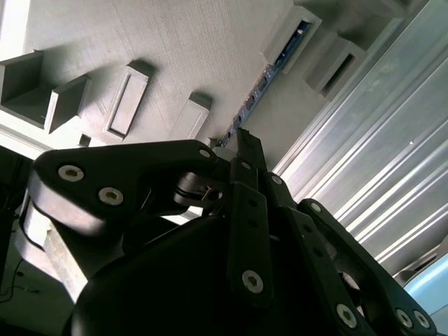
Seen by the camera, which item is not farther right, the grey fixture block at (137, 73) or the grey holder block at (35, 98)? the grey holder block
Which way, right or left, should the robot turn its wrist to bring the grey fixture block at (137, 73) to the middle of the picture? left
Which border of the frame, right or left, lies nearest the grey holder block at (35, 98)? left
